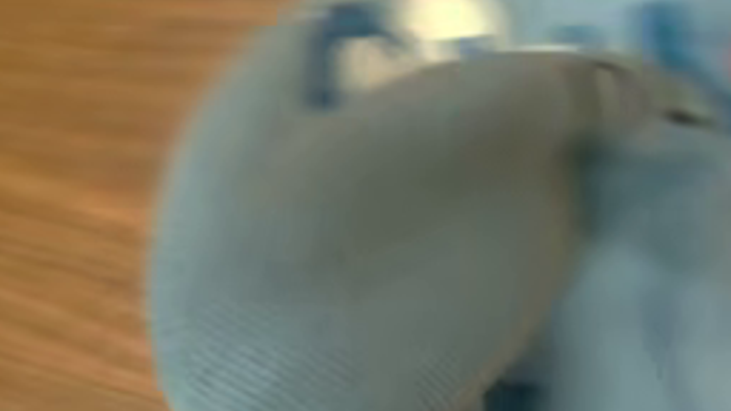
> Depth to pixel (558,49), please. Measure in cm. Format: JSON
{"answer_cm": 20.9}
> Say how far pixel (558,49) is from pixel (207,21). Measure in cm. Format: JSON
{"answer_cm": 9.1}
> What is the direct line distance between pixel (618,166) and pixel (703,127), in cm? Format: JSON
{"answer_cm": 1.9}
> In this picture, how far from the camera is pixel (618,166), in cm? Format: JSON
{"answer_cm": 20.3}
> Camera distance of pixel (612,75), in cm? Format: JSON
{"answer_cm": 20.4}
> How much distance separates the camera from pixel (638,401), in cm? Format: JSON
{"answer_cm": 20.4}
